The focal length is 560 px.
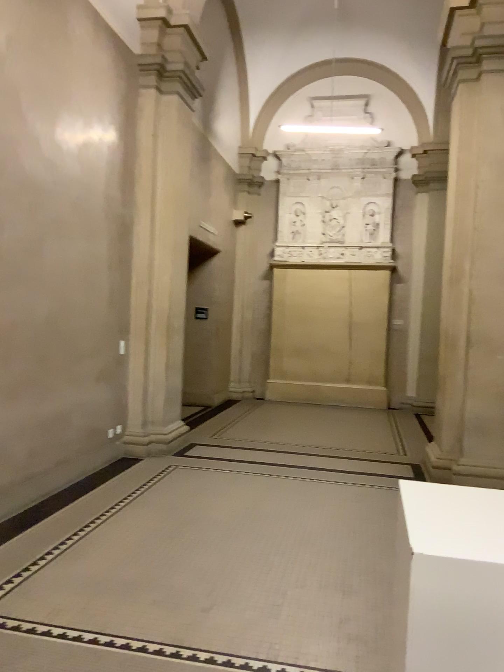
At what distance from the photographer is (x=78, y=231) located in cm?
492

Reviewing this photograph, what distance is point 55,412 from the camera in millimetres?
4590

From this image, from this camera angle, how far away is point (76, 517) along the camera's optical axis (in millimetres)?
4051

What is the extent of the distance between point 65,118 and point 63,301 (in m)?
1.54

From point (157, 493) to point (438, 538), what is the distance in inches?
142

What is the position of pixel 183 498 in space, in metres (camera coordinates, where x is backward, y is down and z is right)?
(-4.53, 1.34, -0.56)

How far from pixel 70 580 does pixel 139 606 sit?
0.51m

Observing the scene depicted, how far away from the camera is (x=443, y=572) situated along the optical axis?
1.25 metres

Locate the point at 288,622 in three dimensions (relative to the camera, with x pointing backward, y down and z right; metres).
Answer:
(-2.75, 1.42, 0.18)

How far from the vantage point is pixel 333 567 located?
11.0ft

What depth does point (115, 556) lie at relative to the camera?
3.42 metres

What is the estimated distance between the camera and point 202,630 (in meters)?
2.65

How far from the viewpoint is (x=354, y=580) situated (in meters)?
3.21

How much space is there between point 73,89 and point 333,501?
4.14 meters

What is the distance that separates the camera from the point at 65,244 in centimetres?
468

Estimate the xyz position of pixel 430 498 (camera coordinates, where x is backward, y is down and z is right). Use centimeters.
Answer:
(-164, 49, 52)

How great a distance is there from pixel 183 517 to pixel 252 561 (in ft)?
2.88
